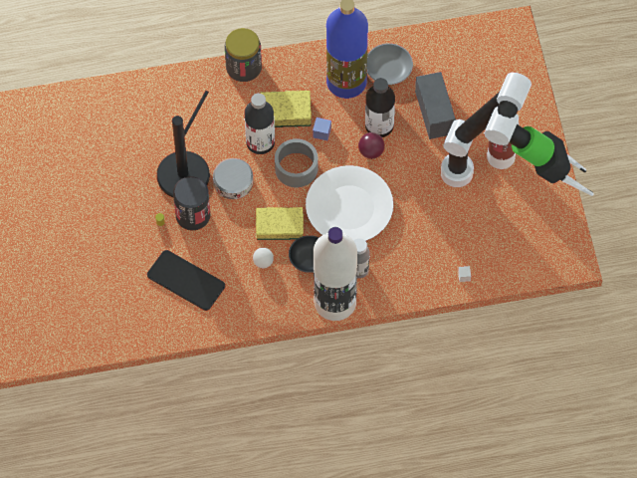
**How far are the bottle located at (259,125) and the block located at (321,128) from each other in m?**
0.17

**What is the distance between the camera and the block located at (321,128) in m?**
5.59

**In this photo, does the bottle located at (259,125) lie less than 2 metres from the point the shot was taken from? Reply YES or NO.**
NO.

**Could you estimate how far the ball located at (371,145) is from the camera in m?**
5.54

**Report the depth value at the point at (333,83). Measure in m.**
5.62

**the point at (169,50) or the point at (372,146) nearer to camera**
point at (372,146)

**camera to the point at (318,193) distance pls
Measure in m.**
5.54

